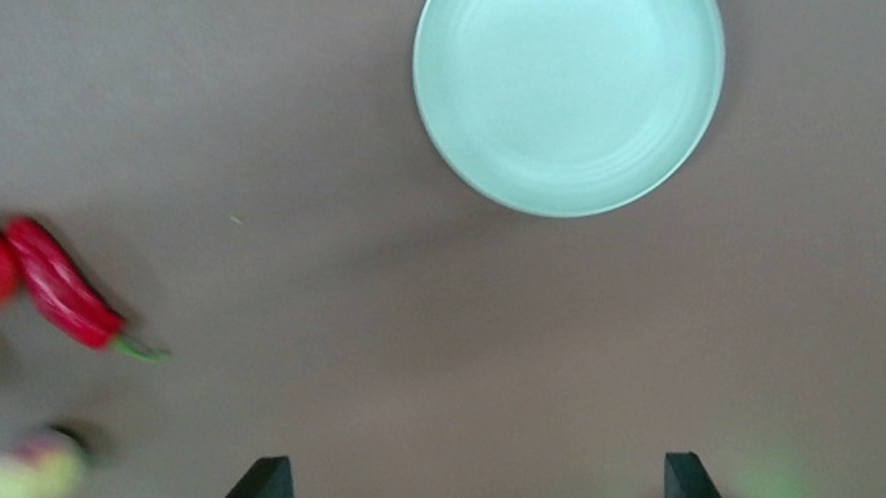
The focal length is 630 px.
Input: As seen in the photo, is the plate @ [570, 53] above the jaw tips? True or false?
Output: True.
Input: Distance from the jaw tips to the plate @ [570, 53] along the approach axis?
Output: Approximately 0.326m.
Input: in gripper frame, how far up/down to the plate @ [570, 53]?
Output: 0.158m up.
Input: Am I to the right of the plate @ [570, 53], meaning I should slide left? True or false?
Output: False.
